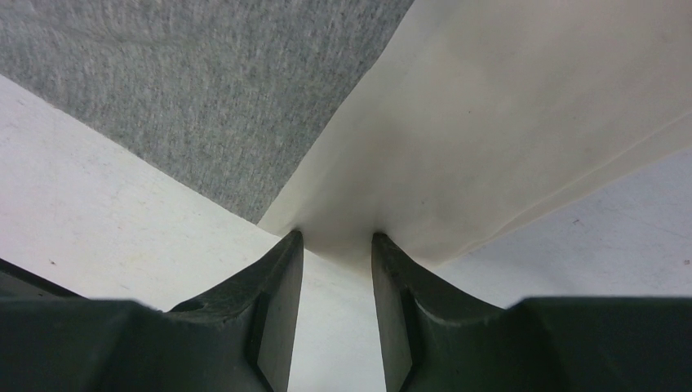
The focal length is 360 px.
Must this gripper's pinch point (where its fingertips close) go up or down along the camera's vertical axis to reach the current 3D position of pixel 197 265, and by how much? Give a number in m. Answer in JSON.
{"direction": "down", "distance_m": 0.021}

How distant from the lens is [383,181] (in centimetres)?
12.6

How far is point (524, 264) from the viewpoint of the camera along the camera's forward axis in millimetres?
142

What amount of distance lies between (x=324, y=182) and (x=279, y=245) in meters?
0.028

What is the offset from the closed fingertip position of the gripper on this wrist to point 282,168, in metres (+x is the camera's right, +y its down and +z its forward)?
(-0.019, -0.028, -0.018)

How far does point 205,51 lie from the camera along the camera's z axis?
0.104 meters

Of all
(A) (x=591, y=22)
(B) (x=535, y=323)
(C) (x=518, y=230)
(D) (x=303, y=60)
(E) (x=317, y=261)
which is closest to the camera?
(B) (x=535, y=323)

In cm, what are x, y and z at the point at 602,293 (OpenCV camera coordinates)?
(10.7, 4.1, 14.5)

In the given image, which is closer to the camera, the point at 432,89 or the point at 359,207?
the point at 432,89

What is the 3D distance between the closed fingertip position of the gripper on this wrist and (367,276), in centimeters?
3.3

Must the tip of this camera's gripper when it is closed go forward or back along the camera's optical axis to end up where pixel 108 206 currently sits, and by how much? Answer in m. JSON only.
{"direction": "forward", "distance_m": 0.024}

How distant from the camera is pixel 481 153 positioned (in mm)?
110

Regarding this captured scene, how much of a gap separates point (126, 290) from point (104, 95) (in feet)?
0.558

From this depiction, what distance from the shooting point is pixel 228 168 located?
0.137m

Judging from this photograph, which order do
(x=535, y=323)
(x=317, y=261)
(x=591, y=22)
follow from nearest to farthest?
(x=535, y=323)
(x=591, y=22)
(x=317, y=261)

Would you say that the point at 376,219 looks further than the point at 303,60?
Yes

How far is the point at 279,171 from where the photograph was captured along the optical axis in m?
0.132

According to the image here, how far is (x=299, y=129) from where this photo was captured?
0.384ft

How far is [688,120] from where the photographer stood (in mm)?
90

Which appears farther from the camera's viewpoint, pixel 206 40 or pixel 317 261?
pixel 317 261

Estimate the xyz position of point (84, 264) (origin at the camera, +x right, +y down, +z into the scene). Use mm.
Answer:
(-168, 45, 228)

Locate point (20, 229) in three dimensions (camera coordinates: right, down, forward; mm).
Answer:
(-193, 20, 209)

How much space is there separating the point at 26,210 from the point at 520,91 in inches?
9.63

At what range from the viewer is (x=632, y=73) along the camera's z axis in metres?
0.085

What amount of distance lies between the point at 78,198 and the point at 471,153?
182mm

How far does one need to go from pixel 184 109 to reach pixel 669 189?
156 mm

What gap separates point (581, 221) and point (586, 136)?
0.036 m
